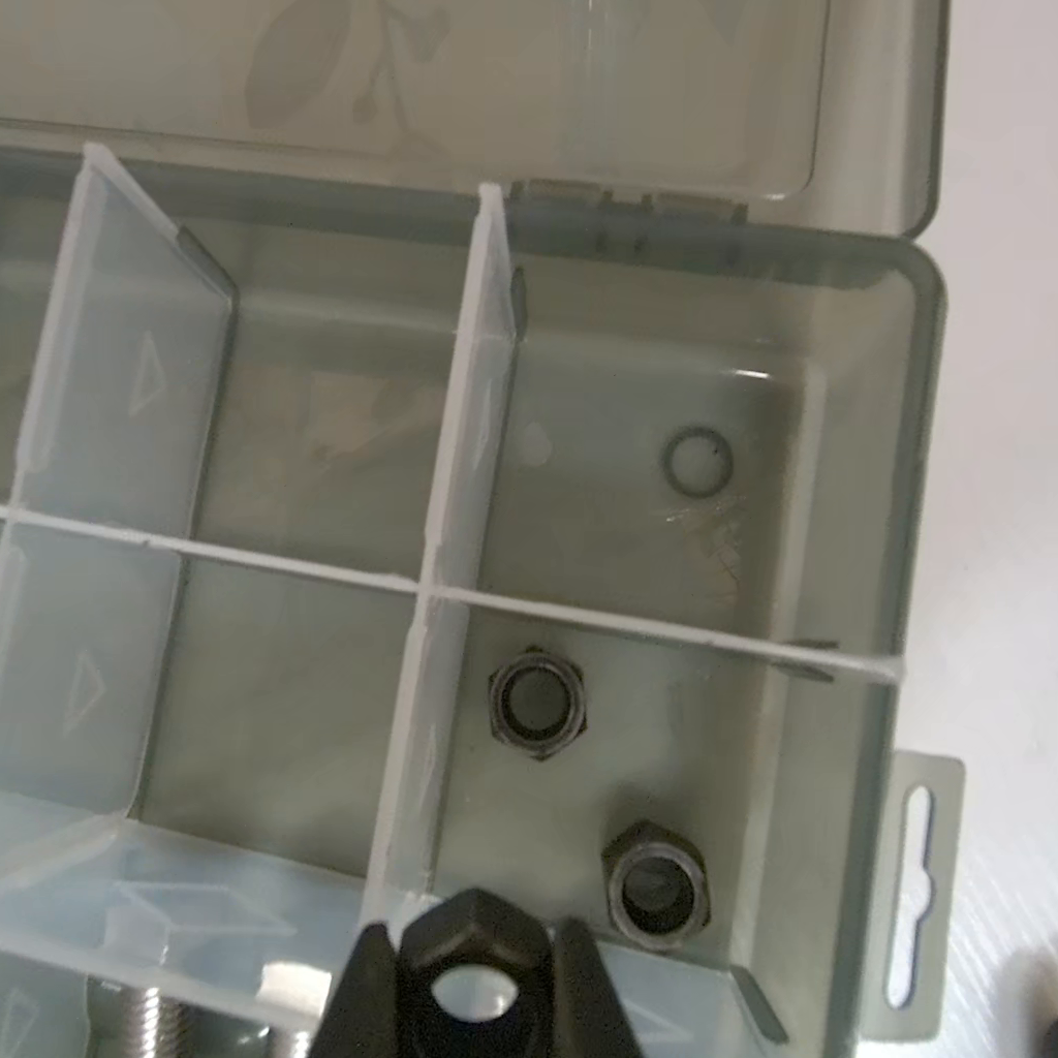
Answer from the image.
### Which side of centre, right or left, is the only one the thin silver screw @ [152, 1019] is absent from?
right

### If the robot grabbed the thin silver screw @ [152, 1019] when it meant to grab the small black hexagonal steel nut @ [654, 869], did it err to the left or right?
left

